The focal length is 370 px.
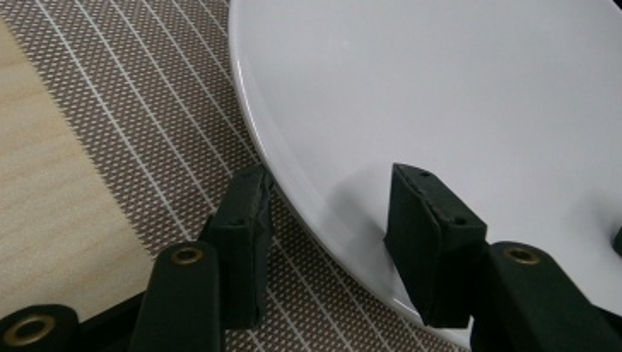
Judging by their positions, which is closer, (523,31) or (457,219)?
(457,219)

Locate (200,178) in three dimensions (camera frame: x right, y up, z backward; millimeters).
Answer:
(-39, -1, -129)

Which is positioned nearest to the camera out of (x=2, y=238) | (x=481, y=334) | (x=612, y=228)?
(x=481, y=334)

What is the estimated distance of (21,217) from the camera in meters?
0.099

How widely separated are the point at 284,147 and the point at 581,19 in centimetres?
20.2

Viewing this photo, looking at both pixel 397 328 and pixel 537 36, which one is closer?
pixel 397 328

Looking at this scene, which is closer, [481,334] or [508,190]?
[481,334]

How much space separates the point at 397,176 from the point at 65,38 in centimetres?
12.5

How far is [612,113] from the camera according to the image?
7.16 inches

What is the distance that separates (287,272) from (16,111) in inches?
3.94

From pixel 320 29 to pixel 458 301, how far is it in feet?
0.328

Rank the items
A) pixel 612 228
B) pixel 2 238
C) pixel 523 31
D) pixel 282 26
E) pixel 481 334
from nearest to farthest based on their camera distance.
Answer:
pixel 481 334 → pixel 2 238 → pixel 282 26 → pixel 612 228 → pixel 523 31

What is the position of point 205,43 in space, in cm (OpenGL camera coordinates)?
(-4.6, 5.7, -15.9)

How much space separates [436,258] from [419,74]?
0.108 meters

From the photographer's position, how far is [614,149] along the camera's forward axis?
6.77 inches

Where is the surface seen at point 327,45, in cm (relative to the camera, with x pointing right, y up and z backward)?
(0.6, 4.6, -13.2)

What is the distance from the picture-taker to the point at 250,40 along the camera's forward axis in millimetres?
105

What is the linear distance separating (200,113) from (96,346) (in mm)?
97

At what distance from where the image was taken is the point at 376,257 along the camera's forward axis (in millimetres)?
94

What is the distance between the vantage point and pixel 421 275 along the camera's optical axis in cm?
7.8

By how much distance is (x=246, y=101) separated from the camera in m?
0.095

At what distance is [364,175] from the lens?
0.375ft

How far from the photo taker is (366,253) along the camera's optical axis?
3.65 inches
